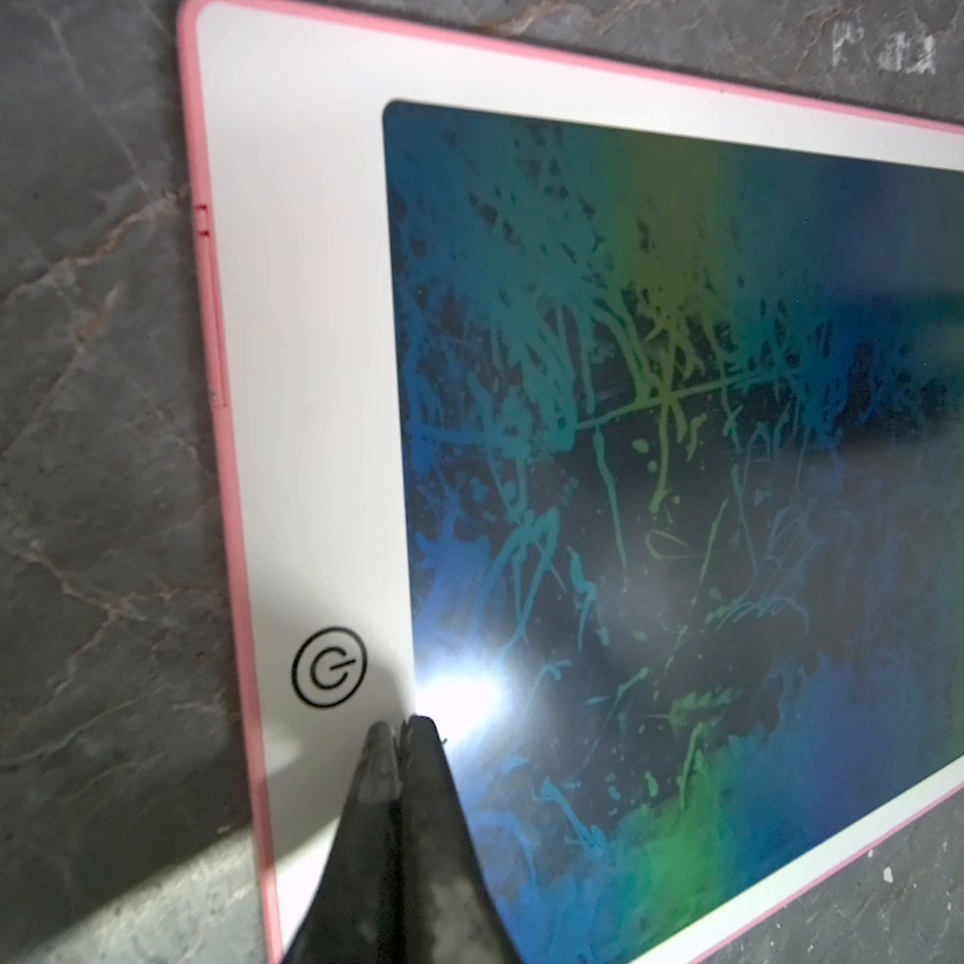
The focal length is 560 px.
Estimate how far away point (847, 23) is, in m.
0.131
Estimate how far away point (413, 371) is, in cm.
9.2
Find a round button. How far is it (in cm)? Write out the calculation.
Pixel: (330, 670)
Endpoints: (329, 626), (329, 707)
Size in the image = 707 - 626 = 81 px
True size ≈ 1.3 cm
Distance = focal length * true size / size in the image = 560 * 1.3 / 81 = 9.0 cm
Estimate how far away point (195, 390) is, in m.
0.082
